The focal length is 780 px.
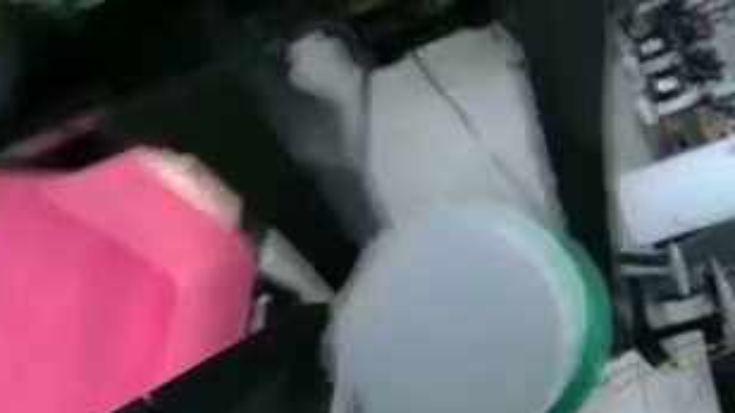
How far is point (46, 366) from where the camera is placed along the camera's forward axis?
515 millimetres

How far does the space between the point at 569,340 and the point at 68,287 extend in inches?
20.35

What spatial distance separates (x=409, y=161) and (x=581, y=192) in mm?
3322

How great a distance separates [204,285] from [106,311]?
0.260 feet

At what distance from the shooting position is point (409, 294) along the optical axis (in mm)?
82

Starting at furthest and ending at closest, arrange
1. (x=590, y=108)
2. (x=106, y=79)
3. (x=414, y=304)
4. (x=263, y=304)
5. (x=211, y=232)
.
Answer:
(x=263, y=304)
(x=211, y=232)
(x=106, y=79)
(x=590, y=108)
(x=414, y=304)

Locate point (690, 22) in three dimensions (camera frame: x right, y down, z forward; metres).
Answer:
(2.315, -1.318, 5.302)

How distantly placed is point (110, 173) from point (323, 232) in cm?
44.4

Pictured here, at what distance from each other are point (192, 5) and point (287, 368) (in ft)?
0.252

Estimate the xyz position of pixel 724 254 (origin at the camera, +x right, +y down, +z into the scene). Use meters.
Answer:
(1.960, 0.263, 4.051)

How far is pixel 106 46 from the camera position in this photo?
144 mm

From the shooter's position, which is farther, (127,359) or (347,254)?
(127,359)

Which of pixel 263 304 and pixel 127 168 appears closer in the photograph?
pixel 127 168

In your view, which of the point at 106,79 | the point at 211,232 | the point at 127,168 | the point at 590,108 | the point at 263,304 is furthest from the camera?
the point at 263,304

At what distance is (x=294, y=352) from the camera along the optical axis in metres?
0.092

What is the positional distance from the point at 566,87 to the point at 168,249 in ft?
1.718

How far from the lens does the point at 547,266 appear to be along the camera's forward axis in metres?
0.083

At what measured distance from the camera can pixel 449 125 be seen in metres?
4.044

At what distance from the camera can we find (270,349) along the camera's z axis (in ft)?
0.296

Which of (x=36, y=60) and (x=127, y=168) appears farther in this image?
(x=127, y=168)

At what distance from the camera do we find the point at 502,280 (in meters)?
0.082

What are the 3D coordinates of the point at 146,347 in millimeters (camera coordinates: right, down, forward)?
(-157, 102, 589)

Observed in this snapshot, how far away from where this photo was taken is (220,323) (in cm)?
59.4
